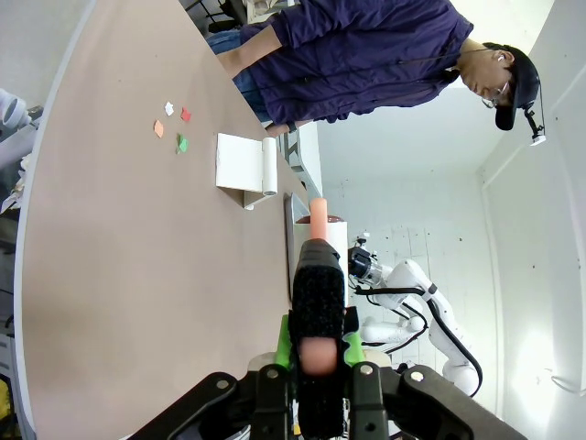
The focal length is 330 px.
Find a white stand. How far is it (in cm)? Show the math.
Location: (244, 160)
Edges: (216, 171), (276, 171)
Apparent span = 276 − 216 = 60 px
Physical span ≈ 10.9 cm
Distance from the camera = focal length × physical span / apparent span = 330 × 10.9 / 60 = 60.0 cm
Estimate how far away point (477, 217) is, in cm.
374.6
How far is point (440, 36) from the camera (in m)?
0.74
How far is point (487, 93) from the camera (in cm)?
81.5
